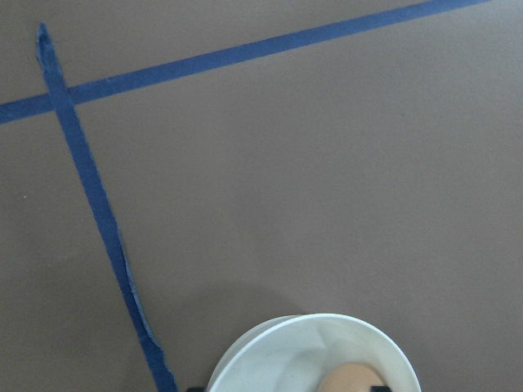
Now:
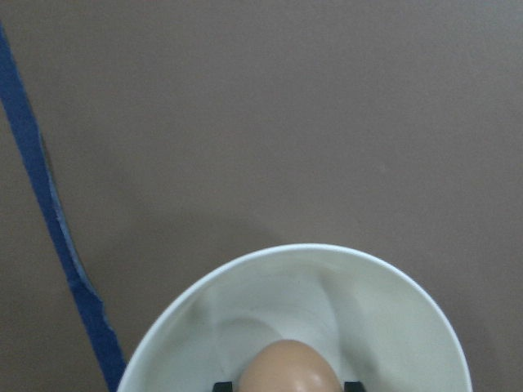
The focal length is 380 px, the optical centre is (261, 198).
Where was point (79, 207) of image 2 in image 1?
[147, 282]
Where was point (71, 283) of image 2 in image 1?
[141, 338]
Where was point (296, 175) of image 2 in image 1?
[299, 251]
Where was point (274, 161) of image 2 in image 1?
[283, 242]
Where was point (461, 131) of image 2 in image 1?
[413, 215]
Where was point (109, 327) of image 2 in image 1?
[168, 370]
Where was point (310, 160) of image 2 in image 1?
[308, 240]
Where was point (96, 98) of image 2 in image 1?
[159, 201]
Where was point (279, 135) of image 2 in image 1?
[287, 222]
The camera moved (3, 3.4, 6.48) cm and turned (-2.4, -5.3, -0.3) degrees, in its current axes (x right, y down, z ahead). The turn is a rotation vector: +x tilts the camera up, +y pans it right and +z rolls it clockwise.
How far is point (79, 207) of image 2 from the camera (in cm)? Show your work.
Match in image 1: (147, 282)
Lens distortion: small
Without the rotation = (147, 282) rotated by (2.4, 5.3, 0.3) degrees = (185, 263)
Shift in x = 185 - 79 = 106 px
Pixels from centre = 185 - 261 = -76 px
Depth = (focal length * move right - pixels from centre * move ahead) / shift = (380 * 3 - (-76) * 6.48) / 106 = (1140 - (-492.48)) / 106 = 1632.48 / 106 = 15.4 cm
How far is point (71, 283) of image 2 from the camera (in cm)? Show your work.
Match in image 1: (141, 338)
Lens distortion: small
Without the rotation = (141, 338) rotated by (2.4, 5.3, 0.3) degrees = (179, 317)
Shift in x = 179 - 71 = 108 px
Pixels from centre = 179 - 261 = -82 px
Depth = (focal length * move right - pixels from centre * move ahead) / shift = (380 * 3 - (-82) * 6.48) / 108 = (1140 - (-531.36)) / 108 = 1671.36 / 108 = 15.5 cm
